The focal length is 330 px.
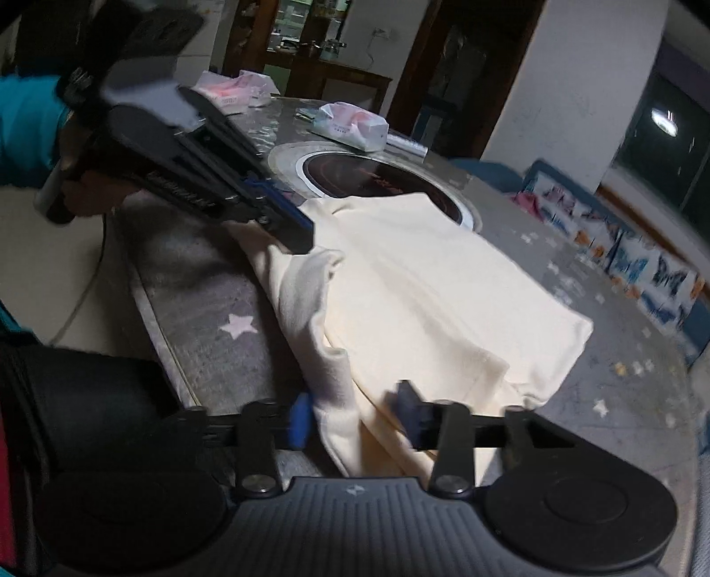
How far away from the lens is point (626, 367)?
30.3 cm

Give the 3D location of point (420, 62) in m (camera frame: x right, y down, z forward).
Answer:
(0.525, -1.937, 2.036)

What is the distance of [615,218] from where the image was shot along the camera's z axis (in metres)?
1.408

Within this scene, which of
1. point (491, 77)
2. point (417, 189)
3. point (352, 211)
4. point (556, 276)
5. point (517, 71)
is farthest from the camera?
point (491, 77)

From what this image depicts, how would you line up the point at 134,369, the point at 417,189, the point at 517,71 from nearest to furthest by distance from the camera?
1. the point at 134,369
2. the point at 417,189
3. the point at 517,71

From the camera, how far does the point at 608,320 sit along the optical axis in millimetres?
376

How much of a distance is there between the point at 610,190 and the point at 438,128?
2.238m

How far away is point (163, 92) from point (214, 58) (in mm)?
4821

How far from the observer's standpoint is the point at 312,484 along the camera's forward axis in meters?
0.057

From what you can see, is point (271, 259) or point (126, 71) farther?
point (271, 259)

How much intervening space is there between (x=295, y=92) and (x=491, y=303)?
114.56 inches

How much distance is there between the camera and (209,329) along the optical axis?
7.37 inches

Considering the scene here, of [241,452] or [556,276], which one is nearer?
[241,452]

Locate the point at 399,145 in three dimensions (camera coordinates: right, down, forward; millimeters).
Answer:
(97, -351, 651)

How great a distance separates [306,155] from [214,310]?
0.359 m

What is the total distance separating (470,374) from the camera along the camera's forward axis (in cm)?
17.4

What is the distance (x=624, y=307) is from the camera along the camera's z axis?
1.452 ft

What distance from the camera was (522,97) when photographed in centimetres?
163.1

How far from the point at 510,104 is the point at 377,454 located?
2349mm

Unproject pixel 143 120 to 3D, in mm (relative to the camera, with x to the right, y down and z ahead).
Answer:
(-108, -96, 123)

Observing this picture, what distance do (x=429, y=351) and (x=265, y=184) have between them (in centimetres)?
14.5

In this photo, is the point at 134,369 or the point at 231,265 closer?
the point at 231,265

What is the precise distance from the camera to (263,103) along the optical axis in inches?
25.69
